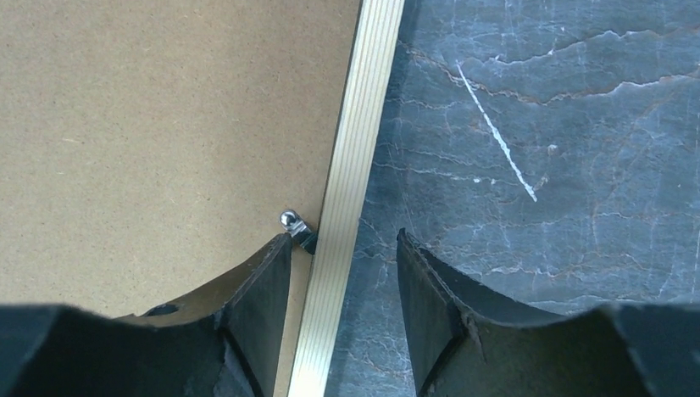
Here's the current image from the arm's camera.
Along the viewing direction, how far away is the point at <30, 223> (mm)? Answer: roughly 158 mm
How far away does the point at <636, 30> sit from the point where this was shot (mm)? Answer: roughly 150 mm
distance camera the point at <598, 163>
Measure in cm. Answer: roughly 15.8 cm
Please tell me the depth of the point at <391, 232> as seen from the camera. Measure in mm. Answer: roughly 162 mm
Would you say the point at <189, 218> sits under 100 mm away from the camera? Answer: no
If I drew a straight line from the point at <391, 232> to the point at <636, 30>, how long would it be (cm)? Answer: roughly 13.1 cm
